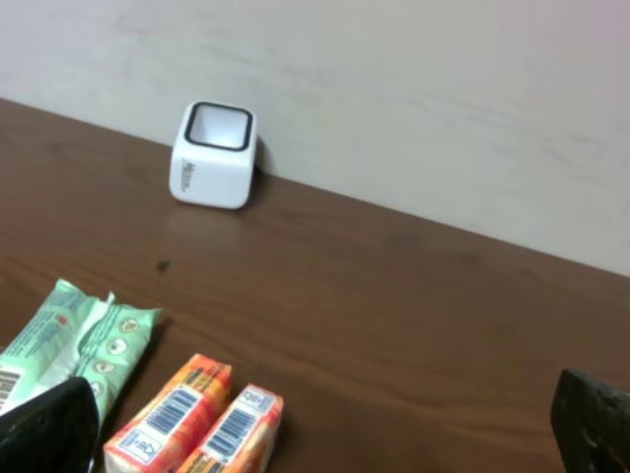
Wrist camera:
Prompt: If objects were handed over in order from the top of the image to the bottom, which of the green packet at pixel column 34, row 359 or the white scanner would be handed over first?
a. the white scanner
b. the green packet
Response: a. the white scanner

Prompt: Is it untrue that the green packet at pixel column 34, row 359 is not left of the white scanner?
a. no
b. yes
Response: b. yes

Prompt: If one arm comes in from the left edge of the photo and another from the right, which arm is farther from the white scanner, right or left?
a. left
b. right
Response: b. right

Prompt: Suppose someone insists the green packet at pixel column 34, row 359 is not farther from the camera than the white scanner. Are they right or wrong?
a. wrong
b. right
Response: b. right

